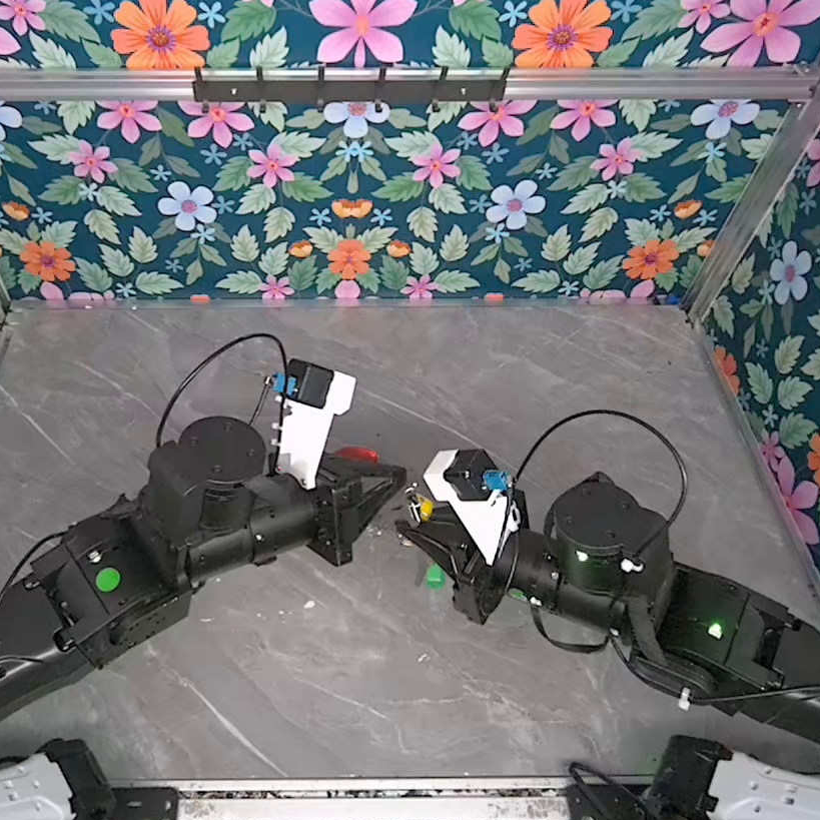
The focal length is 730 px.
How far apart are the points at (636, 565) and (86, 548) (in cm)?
36.2
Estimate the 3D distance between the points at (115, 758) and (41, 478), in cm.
38.7
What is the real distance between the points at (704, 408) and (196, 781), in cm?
86.6
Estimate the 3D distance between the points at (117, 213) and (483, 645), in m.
0.800
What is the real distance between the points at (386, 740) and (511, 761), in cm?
13.6
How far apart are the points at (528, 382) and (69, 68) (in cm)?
78.7
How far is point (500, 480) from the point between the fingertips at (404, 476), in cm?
9.7
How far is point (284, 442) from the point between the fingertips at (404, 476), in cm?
12.6
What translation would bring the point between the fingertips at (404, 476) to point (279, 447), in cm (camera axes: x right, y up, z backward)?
-10.2, 3.1, 6.8
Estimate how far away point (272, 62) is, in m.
0.946
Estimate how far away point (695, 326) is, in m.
1.266
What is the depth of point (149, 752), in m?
0.807
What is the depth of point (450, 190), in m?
1.103
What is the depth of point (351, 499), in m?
0.533
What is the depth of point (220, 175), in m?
1.080
